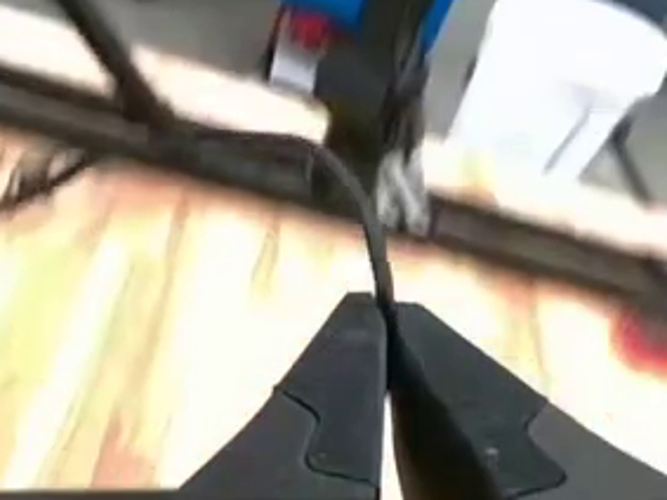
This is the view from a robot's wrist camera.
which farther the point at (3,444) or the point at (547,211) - The point at (547,211)
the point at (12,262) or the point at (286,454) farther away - The point at (12,262)
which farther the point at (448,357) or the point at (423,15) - The point at (423,15)
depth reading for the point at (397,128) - 24.5 inches
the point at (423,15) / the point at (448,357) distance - 19.6 inches
